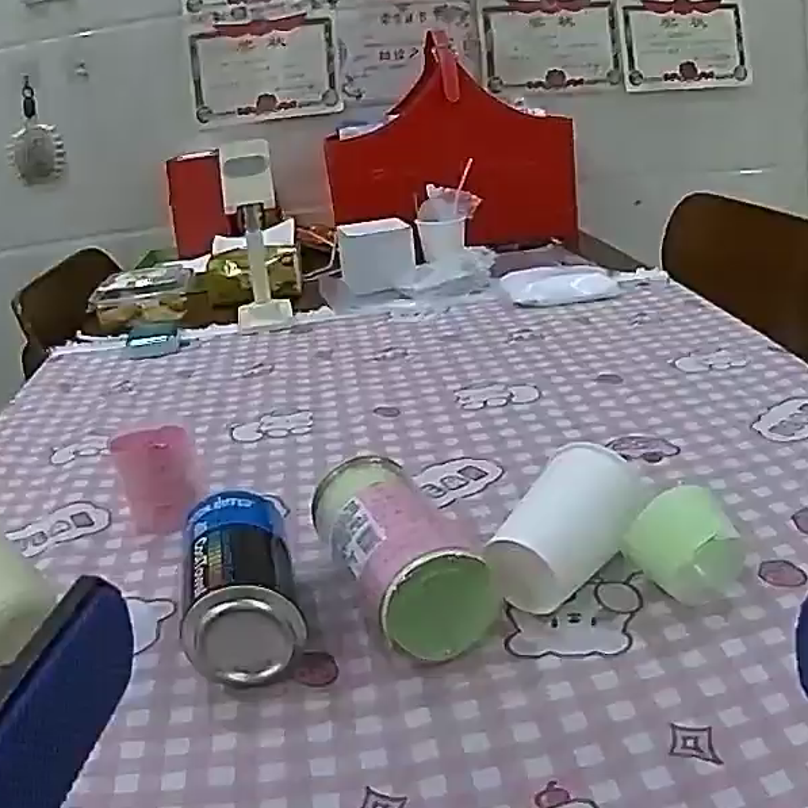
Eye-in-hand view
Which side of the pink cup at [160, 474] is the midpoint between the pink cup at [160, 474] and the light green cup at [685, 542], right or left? right
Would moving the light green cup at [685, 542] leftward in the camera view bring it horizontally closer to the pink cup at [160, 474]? yes
